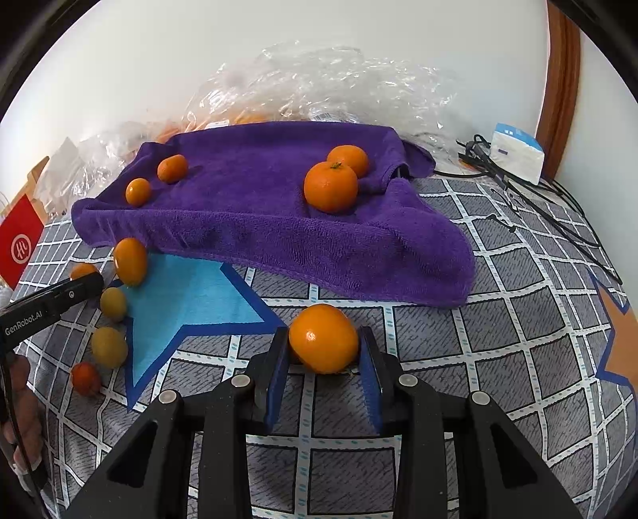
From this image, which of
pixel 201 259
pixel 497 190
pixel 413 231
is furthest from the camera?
pixel 497 190

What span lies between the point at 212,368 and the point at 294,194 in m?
0.150

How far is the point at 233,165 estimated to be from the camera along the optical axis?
260mm

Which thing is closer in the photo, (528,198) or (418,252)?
(418,252)

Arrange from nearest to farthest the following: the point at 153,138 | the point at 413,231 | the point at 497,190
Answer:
the point at 413,231 < the point at 497,190 < the point at 153,138

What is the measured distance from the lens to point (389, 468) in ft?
0.259

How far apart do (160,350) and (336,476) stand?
0.118m

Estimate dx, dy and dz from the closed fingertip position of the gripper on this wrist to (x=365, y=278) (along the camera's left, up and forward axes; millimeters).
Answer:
(-22, 33, 5)

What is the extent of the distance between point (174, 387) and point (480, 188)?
31.1 cm

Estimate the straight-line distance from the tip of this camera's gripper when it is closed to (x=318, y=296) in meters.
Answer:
0.026

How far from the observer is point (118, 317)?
0.125 meters

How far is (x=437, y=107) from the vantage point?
0.930 ft

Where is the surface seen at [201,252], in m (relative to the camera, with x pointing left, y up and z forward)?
(0.087, 0.014, 0.159)

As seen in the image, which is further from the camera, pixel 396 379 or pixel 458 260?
pixel 458 260

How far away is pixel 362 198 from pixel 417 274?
0.296 feet

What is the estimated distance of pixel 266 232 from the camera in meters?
0.136

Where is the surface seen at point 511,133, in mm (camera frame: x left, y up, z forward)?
(-284, 209, 244)

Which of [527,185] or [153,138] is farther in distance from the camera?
[153,138]

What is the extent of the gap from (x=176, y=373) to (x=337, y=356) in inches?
3.58

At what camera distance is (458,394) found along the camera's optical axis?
98 mm

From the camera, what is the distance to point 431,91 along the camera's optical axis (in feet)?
0.871

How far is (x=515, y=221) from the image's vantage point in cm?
18.4

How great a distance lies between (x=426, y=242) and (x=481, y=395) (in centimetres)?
8.3

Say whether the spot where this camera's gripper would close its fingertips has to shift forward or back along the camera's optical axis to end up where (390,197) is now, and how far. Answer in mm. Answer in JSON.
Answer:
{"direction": "forward", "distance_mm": 26}

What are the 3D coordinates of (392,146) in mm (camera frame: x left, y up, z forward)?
(-68, 124, 214)

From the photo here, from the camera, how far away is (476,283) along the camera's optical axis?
141 mm

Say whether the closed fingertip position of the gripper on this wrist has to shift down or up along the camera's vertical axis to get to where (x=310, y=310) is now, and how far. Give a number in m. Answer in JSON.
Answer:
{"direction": "up", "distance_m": 0.020}
